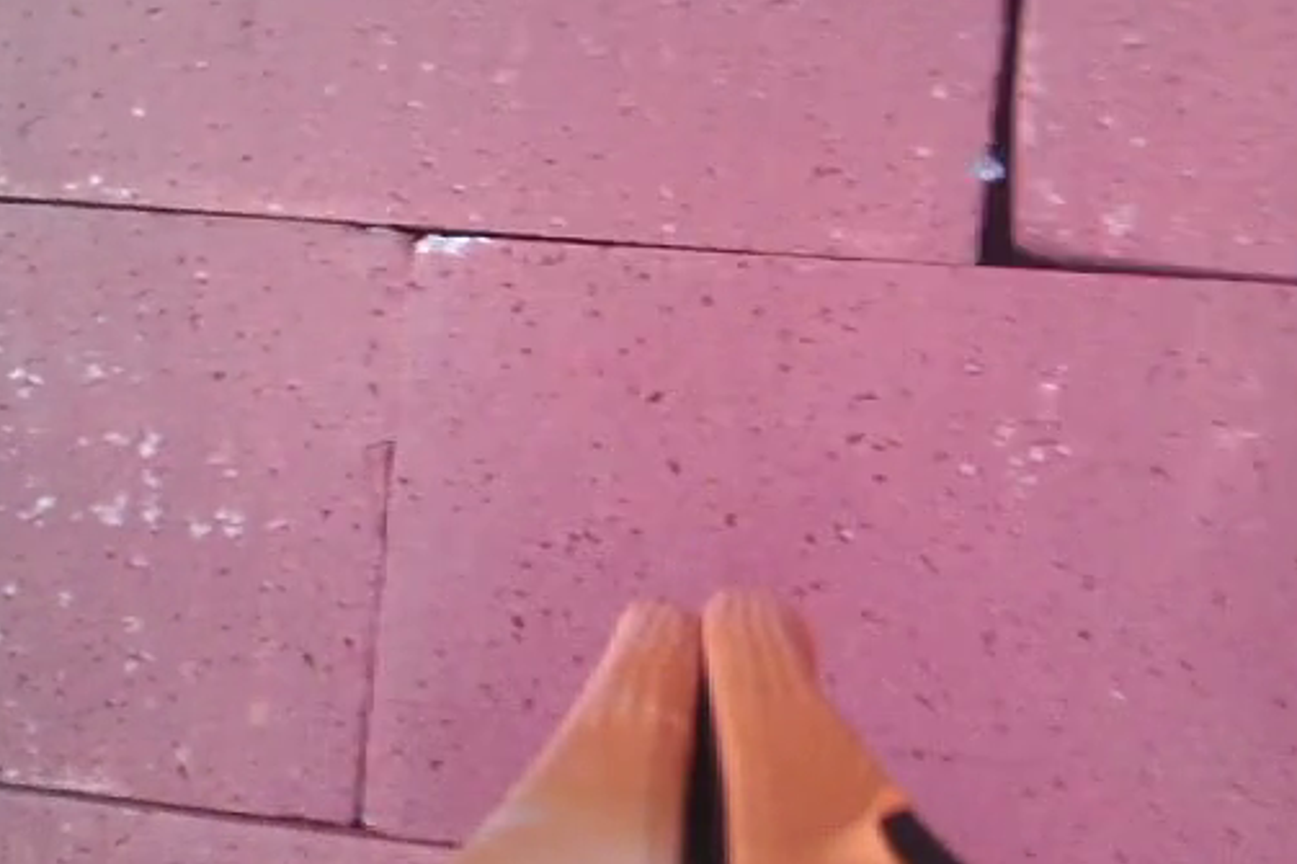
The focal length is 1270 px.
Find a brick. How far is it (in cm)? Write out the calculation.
Position in the image: (140, 403)
Edge pixels: (96, 790), (152, 218)
Apparent size = √((152 − 96)² + (790 − 218)²) = 575 px
True size ≈ 11.7 cm
Depth = focal length × true size / apparent size = 1270 × 11.7 / 575 = 25.8 cm
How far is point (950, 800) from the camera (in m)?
0.236
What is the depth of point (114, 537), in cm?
26.0
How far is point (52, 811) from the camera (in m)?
0.260
